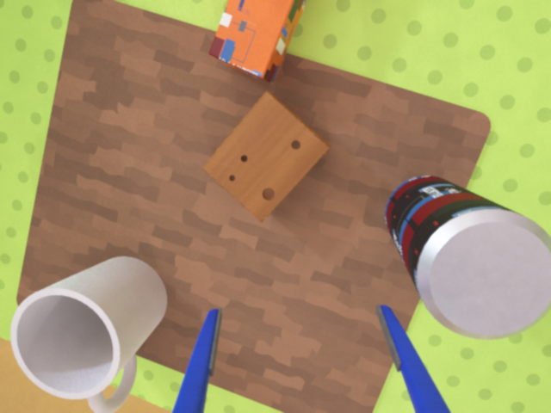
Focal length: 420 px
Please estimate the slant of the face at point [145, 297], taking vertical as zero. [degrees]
3

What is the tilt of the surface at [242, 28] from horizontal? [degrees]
0

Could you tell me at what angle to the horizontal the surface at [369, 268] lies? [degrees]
0

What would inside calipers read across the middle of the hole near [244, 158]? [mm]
5

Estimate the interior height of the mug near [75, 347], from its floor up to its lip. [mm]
76

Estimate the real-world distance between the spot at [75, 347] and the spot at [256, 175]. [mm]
182

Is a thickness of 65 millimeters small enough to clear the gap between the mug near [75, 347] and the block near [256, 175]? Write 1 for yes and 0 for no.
1

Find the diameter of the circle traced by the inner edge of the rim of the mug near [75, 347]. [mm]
65

